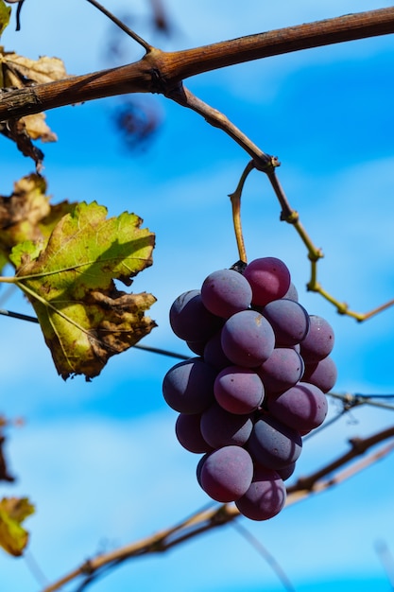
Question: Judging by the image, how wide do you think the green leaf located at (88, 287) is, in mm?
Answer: roughly 61 mm

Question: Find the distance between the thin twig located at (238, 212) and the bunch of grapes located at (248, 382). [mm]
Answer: ~85 mm

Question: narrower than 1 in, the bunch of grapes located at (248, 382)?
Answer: Nope.

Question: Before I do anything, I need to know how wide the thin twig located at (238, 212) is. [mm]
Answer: Probably around 3 mm.

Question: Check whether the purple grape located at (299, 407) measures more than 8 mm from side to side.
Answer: Yep.

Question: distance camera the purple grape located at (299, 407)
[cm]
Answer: Roughly 45.6 cm from the viewpoint.

